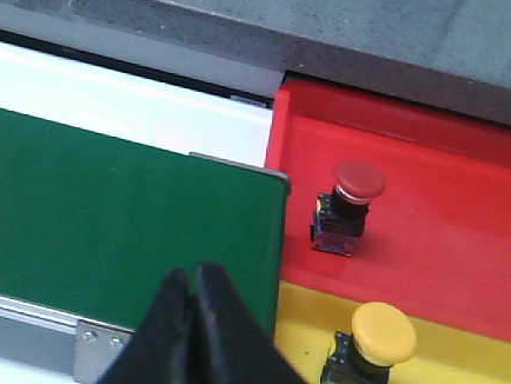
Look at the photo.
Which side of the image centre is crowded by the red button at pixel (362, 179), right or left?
right

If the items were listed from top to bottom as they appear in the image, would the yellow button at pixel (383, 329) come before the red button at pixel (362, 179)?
no

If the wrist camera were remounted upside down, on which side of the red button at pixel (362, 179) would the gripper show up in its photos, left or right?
right

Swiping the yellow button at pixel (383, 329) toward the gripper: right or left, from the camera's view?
left

